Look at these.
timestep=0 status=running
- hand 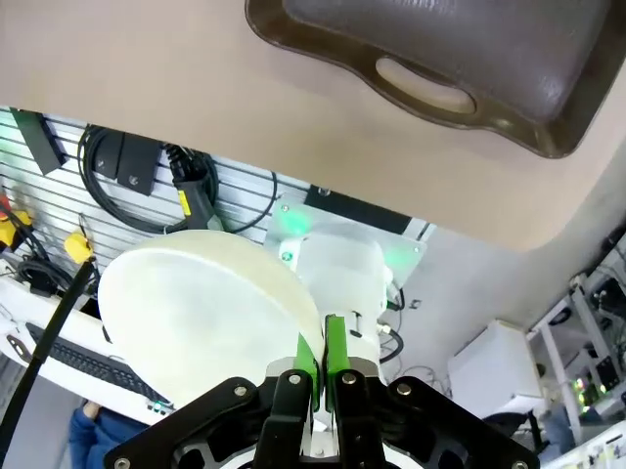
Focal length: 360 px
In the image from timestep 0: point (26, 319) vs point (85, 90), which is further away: point (26, 319)
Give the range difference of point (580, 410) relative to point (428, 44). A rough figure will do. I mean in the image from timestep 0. ~116 cm
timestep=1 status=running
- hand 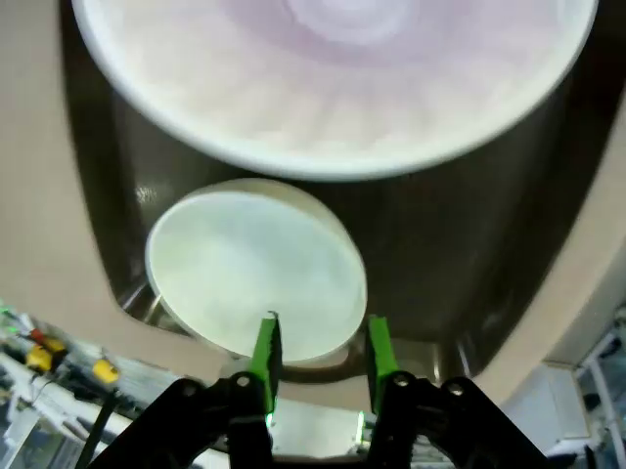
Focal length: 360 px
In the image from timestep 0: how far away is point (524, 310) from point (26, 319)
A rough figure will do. ~217 cm
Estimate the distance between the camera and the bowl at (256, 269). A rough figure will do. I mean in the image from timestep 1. ~17 cm
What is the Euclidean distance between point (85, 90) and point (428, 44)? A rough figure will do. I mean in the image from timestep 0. ~31 cm
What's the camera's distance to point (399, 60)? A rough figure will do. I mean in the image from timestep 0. ~24 cm
